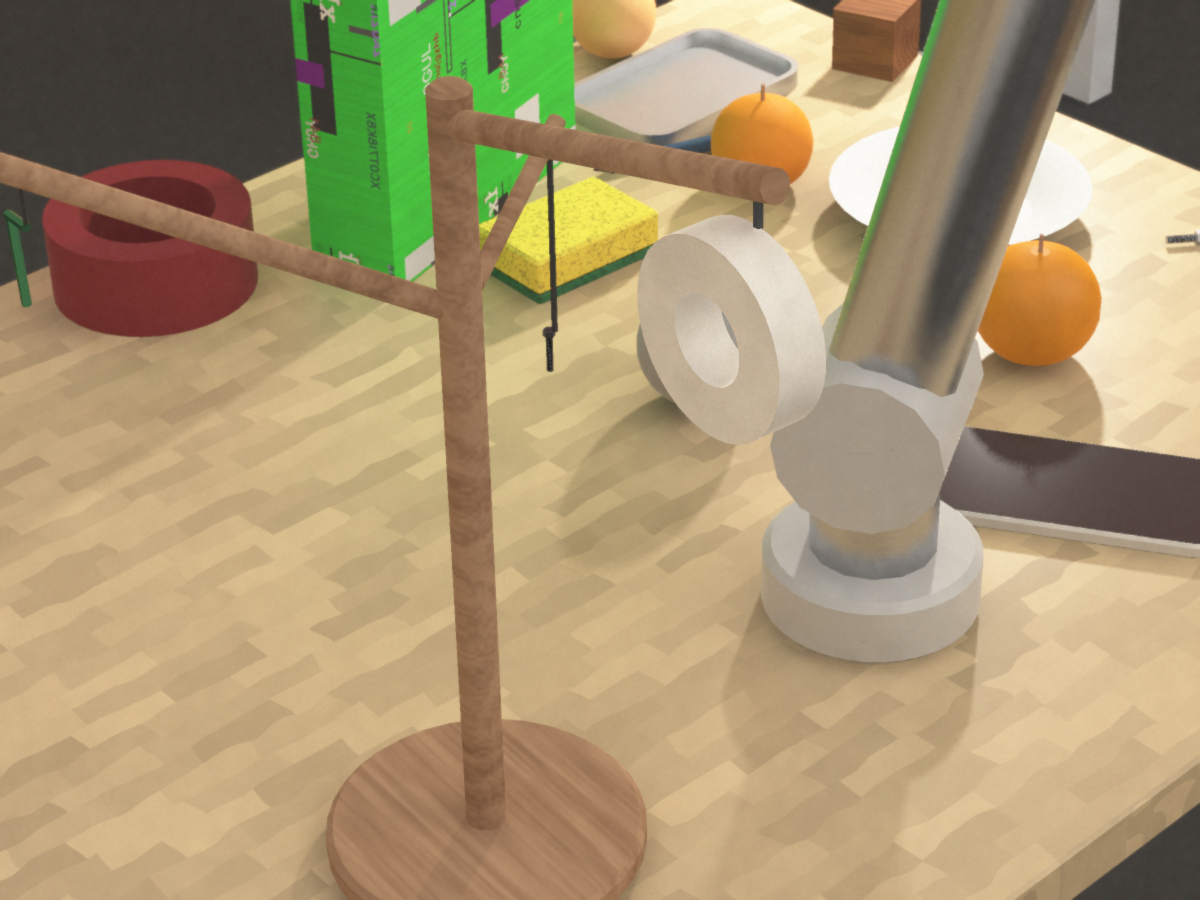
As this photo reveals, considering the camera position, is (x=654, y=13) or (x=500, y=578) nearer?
(x=500, y=578)

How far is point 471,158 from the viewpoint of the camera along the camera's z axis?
1022 mm

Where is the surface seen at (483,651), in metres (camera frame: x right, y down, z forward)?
(-0.047, 0.081, 1.143)

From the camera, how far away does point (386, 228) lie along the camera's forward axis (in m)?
1.566

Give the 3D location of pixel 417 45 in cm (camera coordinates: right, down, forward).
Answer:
(-9.9, -21.9, 153.4)

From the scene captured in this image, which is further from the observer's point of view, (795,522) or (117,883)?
(795,522)

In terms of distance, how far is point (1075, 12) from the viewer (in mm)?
1133

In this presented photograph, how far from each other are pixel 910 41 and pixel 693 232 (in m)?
0.960

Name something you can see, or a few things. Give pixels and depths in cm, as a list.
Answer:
- bolt (549, 336): 115.5 cm

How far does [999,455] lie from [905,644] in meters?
0.171

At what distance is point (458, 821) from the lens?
1201 millimetres

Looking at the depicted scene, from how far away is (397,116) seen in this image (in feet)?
5.041

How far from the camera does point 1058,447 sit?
143.7cm

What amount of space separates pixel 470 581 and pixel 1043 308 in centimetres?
46.8

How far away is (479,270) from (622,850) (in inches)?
10.81

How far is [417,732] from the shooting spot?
1250 millimetres

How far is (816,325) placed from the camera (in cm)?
87.3
